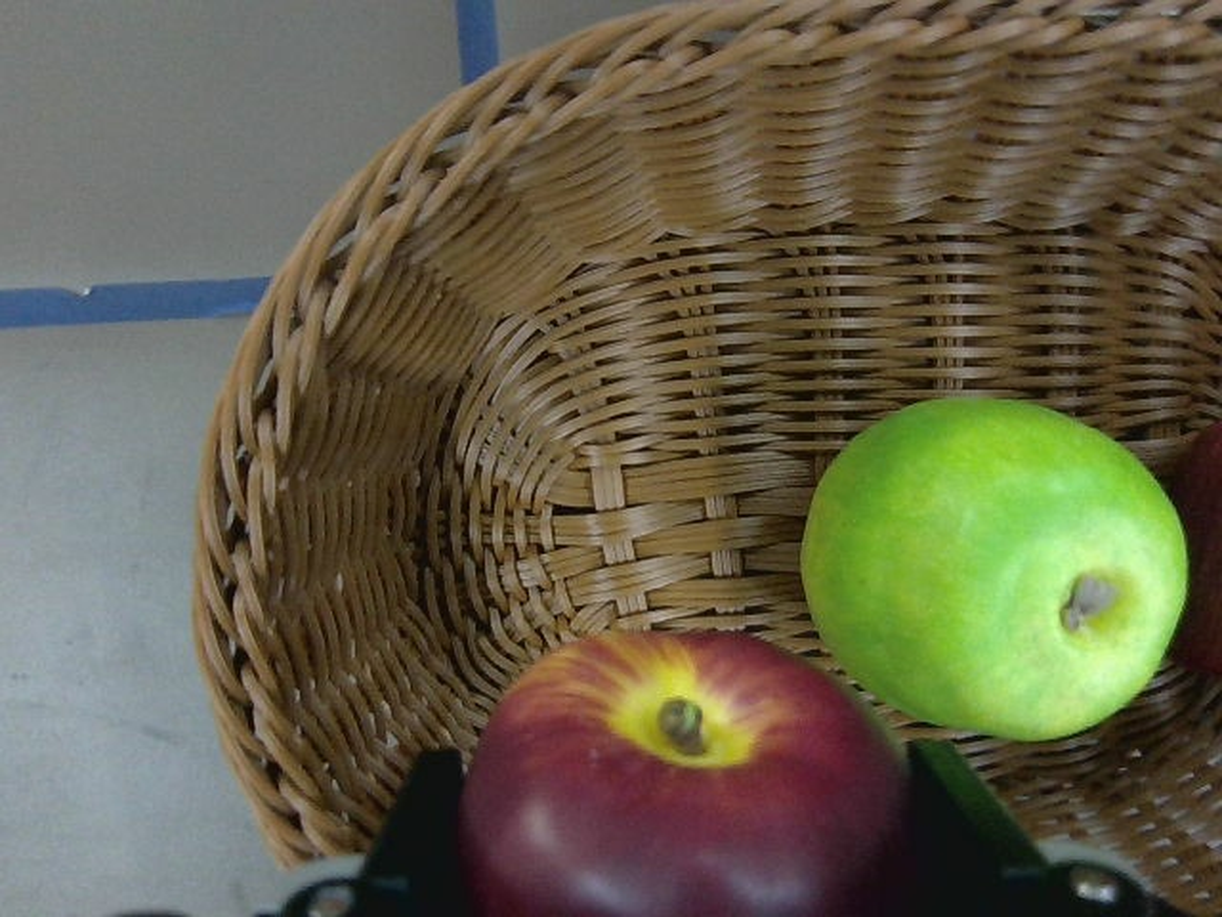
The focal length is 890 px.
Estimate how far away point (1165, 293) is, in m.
0.252
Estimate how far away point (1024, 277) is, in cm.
24.6
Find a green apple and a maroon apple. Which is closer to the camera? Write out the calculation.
Green apple: at (993, 566), depth: about 18.1 cm
Maroon apple: at (678, 801), depth: about 12.2 cm
Depths: 12.2 < 18.1
Answer: maroon apple
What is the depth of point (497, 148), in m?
0.173
